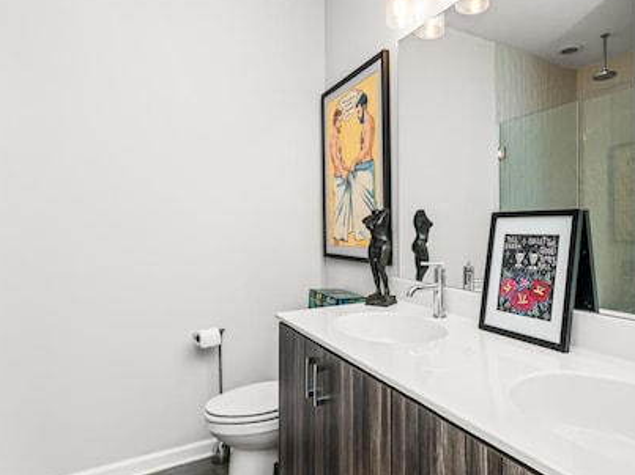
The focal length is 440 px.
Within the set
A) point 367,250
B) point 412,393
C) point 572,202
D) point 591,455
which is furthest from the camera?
point 367,250

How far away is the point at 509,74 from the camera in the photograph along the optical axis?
4.52 feet

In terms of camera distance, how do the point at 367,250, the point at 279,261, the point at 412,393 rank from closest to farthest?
1. the point at 412,393
2. the point at 367,250
3. the point at 279,261

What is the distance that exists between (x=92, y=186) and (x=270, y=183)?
83 cm

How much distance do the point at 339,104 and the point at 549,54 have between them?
1.25 metres

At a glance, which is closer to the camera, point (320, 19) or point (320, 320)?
point (320, 320)

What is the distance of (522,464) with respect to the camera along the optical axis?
62 cm

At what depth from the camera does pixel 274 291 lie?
2474 mm

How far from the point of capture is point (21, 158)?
2003 mm

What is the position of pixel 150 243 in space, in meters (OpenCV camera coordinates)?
(-0.78, 0.03, 2.21)

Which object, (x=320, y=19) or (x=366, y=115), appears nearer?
(x=366, y=115)

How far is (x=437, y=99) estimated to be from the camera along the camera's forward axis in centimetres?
170

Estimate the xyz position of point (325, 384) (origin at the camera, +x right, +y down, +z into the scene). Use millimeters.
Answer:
(30, 428, 1275)

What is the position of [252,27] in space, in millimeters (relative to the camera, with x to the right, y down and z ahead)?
(-330, -1132, 2411)

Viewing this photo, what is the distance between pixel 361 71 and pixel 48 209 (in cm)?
153

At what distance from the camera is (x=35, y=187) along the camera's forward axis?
6.65 ft

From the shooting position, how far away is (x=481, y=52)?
1497 millimetres

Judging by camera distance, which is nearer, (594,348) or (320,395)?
(594,348)

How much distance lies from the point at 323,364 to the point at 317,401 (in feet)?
0.41

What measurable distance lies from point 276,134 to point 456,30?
45.8 inches

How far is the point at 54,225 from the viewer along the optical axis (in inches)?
80.8

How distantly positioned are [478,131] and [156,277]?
1625 millimetres

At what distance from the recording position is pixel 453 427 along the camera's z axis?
767 millimetres
